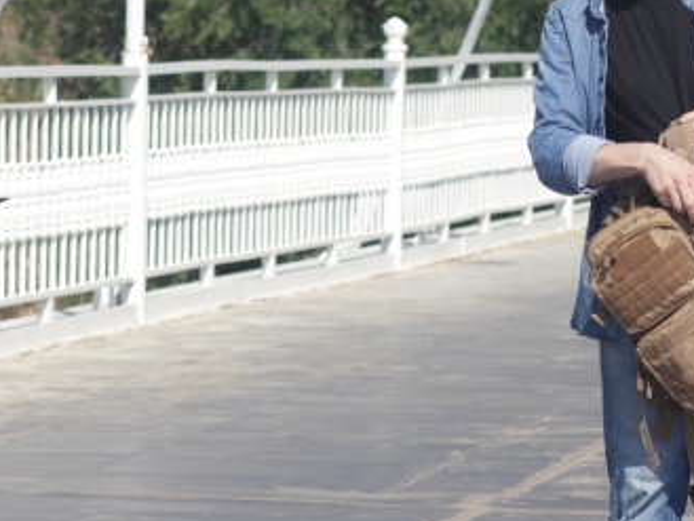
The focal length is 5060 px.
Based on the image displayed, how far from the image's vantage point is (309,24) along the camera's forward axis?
6646cm

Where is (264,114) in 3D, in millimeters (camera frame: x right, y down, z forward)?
(-479, -847, 29442)

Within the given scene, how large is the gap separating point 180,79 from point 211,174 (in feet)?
126

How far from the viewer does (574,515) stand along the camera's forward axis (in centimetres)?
1654

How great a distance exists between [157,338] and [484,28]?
4638 centimetres

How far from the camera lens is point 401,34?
34.1m

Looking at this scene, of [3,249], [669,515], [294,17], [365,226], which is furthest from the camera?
[294,17]

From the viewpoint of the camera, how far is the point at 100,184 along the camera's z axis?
83.7 ft

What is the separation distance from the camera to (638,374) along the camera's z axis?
1071 cm

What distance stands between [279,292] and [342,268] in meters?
1.98

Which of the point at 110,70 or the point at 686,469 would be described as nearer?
the point at 686,469

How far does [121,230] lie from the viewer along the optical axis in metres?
26.2

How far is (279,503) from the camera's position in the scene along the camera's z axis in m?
16.8

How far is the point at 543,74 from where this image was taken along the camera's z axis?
438 inches

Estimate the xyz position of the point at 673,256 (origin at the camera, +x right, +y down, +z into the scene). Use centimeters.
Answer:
(67, -1, 1042)

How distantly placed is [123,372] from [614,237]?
41.8ft

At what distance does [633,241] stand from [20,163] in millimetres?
13391

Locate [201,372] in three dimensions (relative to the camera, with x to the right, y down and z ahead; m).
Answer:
(-0.67, 0.51, 23.24)

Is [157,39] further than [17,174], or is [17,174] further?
[157,39]

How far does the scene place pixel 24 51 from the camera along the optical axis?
66.1 metres

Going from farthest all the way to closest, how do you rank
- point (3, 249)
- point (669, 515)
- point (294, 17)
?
point (294, 17), point (3, 249), point (669, 515)

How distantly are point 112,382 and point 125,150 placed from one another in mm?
3836

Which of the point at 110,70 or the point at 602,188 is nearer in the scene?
the point at 602,188
